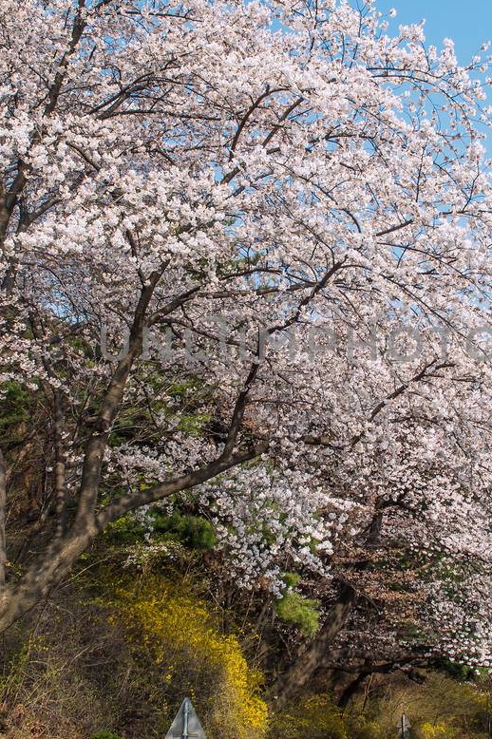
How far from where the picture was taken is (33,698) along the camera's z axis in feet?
38.6

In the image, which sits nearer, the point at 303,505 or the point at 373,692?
the point at 303,505

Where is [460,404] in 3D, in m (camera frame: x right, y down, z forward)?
(2.71, 0.44, 13.94)

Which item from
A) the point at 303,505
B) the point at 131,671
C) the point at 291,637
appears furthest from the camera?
the point at 291,637

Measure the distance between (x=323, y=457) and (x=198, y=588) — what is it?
794 centimetres

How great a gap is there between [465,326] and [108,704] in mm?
7200

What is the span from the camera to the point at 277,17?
447 inches

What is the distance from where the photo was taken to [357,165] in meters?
10.9

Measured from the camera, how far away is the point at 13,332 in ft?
41.2

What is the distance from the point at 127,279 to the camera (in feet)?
40.1

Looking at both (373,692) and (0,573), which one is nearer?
(0,573)

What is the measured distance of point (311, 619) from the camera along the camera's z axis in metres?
21.1

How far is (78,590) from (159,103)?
25.0 feet

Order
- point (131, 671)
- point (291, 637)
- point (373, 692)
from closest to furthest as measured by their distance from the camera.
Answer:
point (131, 671)
point (291, 637)
point (373, 692)

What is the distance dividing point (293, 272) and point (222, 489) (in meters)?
3.69

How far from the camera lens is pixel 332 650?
28059 mm

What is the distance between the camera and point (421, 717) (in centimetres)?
5412

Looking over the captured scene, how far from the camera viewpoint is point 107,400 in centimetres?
1113

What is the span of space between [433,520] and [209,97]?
9.53m

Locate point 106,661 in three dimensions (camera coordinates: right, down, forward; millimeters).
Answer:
(-1867, 3941, 15299)

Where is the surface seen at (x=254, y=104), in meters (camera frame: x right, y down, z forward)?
(0.08, -2.43, 10.19)

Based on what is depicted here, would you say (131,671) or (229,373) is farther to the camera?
(131,671)

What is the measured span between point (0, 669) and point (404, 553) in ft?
45.6
